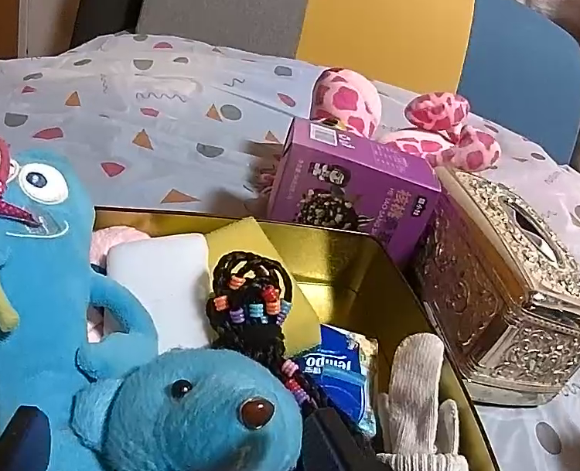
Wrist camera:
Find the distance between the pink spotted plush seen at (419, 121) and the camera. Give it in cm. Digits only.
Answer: 49
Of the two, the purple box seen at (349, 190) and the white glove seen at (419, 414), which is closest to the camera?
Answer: white glove
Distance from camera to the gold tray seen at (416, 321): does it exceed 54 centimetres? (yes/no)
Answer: No
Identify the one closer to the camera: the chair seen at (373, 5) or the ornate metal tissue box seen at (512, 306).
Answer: ornate metal tissue box
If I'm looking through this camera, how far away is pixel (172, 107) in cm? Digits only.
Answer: 60
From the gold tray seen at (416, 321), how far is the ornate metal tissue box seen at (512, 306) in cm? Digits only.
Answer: 6
